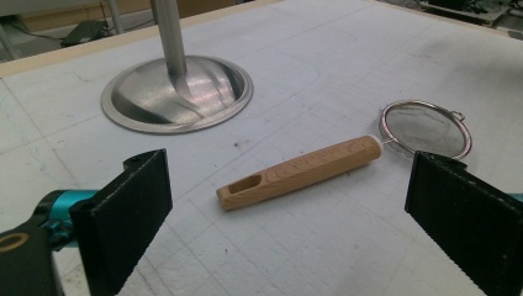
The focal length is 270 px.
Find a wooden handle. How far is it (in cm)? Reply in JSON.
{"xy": [331, 160], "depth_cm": 18.6}
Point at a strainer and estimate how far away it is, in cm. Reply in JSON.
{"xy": [420, 127], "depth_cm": 24.6}
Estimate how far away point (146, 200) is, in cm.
7.9
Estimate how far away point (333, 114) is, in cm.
25.6
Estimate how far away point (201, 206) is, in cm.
17.4
